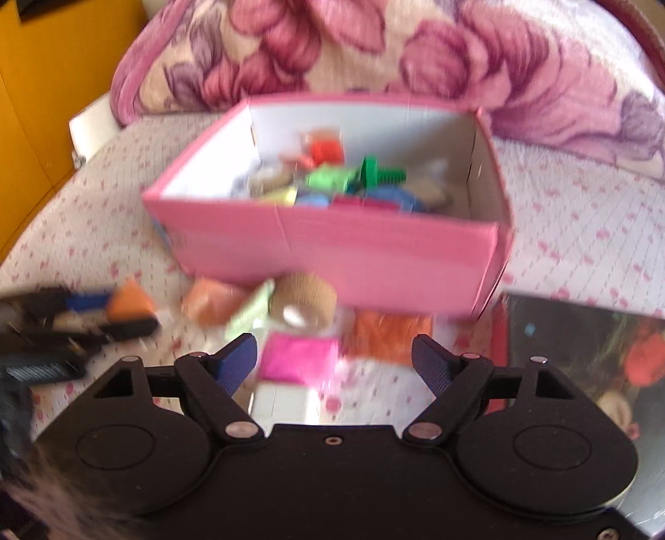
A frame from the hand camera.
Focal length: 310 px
[request] what is distance of the bed near (582, 233) to the camera
Roughly is fine. Answer "missing" if you can't see it.
[reply] approximately 0.28 m
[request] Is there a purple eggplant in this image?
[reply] no
[request] Could you estimate how far the dark book is from the camera? Roughly is fine. Answer "missing" if you can't see it.
[reply] approximately 0.18 m
